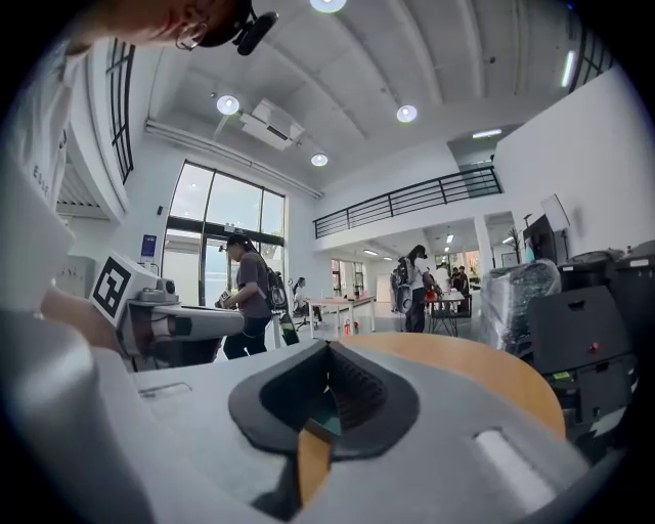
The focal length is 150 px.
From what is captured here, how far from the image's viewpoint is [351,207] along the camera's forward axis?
4825 mm

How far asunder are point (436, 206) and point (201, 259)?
5.877 meters

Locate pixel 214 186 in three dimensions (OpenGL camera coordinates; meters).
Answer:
(-3.078, 2.017, -3.350)

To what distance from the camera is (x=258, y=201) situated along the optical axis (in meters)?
4.384

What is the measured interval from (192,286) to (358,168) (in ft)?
19.613

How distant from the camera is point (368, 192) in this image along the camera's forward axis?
14.974 feet

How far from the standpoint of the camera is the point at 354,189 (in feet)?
16.054

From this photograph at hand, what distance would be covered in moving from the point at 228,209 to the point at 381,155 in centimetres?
490.0

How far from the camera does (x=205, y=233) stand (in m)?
3.147

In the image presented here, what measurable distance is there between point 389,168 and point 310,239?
11.659 feet

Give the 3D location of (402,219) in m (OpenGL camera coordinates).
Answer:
(1.973, 1.139, -3.852)

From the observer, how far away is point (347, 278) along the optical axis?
6495 millimetres

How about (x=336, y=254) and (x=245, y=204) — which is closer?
(x=245, y=204)

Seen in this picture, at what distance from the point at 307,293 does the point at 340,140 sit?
17.004 ft

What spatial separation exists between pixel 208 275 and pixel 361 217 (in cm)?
452.5

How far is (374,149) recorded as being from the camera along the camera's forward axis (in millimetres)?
4412

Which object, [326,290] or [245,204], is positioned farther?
[326,290]

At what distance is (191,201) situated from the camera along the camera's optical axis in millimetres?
2932

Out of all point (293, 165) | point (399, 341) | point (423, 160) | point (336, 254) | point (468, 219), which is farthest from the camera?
point (336, 254)

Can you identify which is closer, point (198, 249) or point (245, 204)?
point (198, 249)

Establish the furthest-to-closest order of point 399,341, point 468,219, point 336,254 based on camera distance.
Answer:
point 336,254 > point 468,219 > point 399,341

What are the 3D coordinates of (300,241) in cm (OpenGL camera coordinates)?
(-97.8, 70.8, -515.7)

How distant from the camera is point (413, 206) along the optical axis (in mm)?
3765
